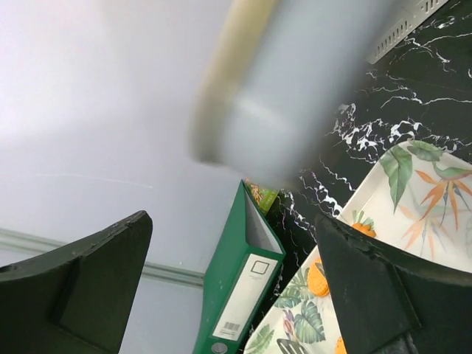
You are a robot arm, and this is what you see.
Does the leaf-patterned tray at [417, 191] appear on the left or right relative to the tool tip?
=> right
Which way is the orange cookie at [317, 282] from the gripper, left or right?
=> right
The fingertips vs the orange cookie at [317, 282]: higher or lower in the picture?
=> higher
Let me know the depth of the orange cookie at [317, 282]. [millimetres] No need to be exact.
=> 379
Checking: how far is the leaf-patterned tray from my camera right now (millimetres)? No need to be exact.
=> 303
